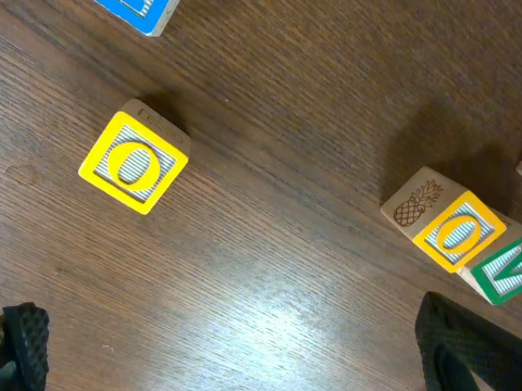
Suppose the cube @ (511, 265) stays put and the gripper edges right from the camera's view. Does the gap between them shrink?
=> Yes.
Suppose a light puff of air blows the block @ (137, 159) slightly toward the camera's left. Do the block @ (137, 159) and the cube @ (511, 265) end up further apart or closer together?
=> Further apart.
